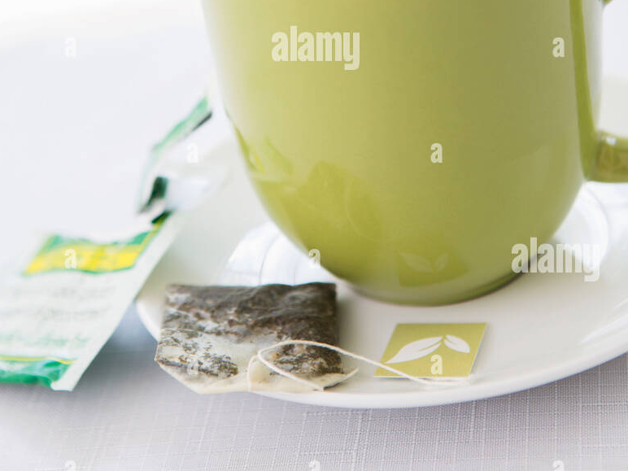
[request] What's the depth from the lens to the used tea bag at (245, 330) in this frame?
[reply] 37.0 centimeters
